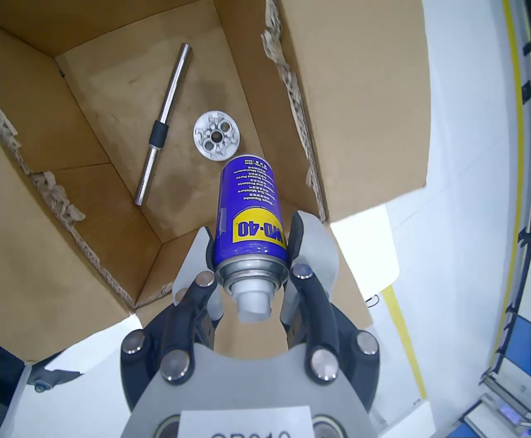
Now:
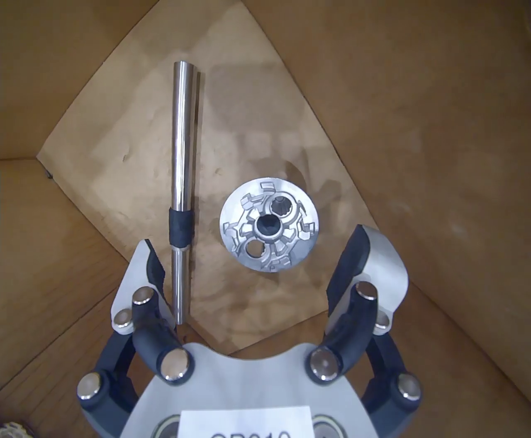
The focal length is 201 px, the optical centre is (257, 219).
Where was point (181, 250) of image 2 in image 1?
[157, 149]
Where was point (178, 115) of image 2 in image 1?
[176, 70]
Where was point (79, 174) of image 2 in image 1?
[89, 82]
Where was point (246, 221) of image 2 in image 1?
[208, 128]
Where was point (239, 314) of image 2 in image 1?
[181, 204]
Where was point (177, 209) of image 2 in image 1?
[161, 121]
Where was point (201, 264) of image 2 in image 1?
[163, 164]
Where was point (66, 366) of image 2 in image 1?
[81, 183]
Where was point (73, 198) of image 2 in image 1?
[76, 97]
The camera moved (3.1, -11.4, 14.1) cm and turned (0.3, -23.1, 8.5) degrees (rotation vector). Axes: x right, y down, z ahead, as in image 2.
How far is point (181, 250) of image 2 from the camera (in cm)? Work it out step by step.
Match in image 1: (157, 149)
Lens distortion: small
With the camera's turn undone = (157, 149) rotated by (-0.3, 23.1, -8.5) degrees = (237, 166)
Disparity in y = 166 − 250 = -84 px
Pixels from centre = 166 − 219 = -53 px
Depth = (focal length × move down − pixels from centre × move ahead) / disparity = (201 × (-11.4) − (-53) × 14.1) / (-84) = (-2291.4 − (-747.3)) / (-84) = -1544.1 / (-84) = 18.4 cm
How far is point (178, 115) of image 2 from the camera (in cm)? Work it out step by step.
Match in image 1: (176, 70)
Lens distortion: too large to triangulate
Estimated depth ≈ 14.2 cm
